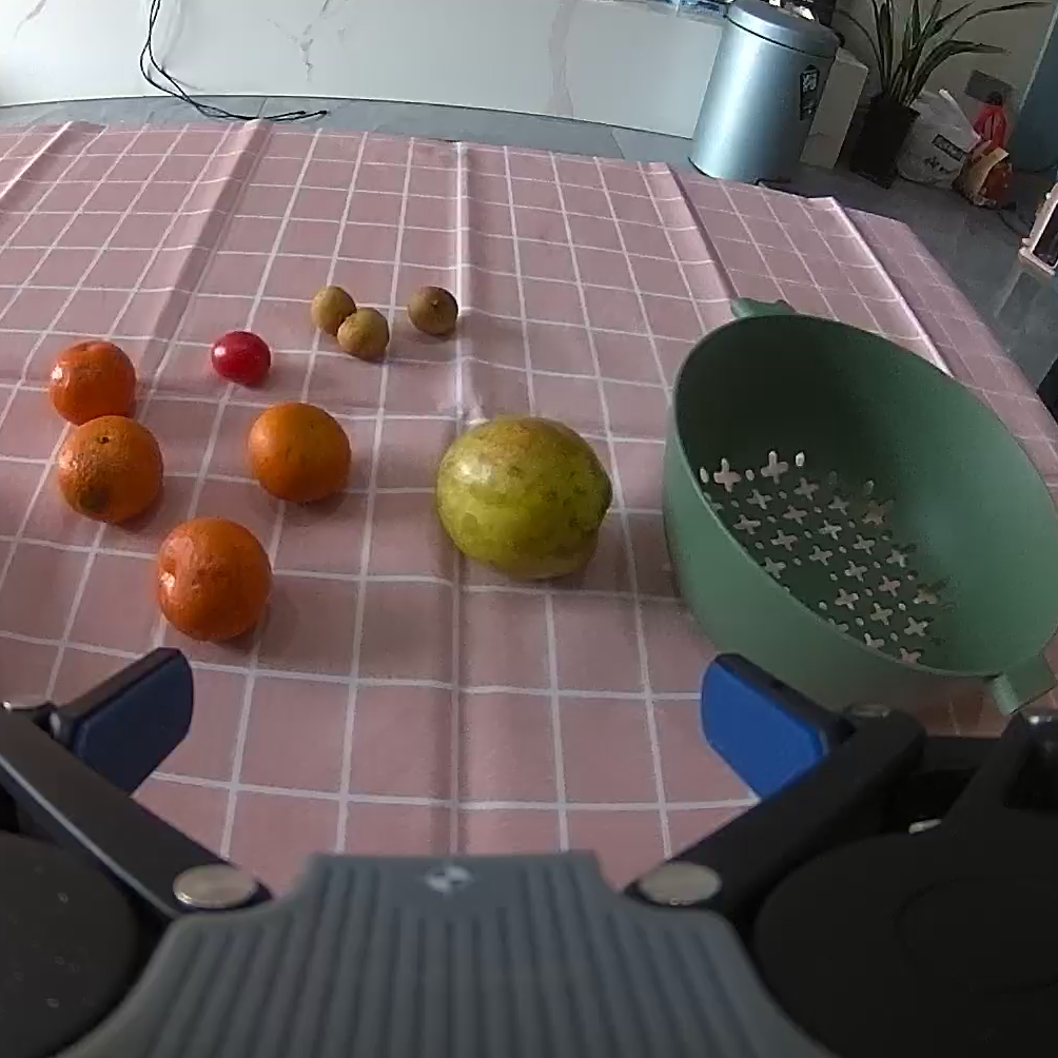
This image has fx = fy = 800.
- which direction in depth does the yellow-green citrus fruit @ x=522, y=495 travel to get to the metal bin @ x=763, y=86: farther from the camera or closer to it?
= farther
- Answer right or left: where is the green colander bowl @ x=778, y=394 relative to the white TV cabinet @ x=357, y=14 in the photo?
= right
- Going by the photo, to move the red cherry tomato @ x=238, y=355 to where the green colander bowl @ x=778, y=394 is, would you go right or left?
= right
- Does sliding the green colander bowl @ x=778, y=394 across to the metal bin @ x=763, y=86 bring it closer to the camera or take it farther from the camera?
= farther
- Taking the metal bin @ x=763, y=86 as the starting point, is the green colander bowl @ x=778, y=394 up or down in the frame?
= down
